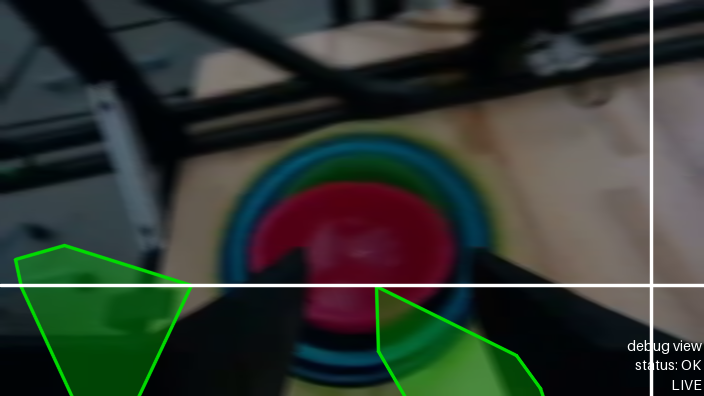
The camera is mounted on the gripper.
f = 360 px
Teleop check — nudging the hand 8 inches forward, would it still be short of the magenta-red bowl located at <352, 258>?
no
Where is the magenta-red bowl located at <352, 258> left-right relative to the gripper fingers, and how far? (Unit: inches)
0.4 inches to the left, more or less.
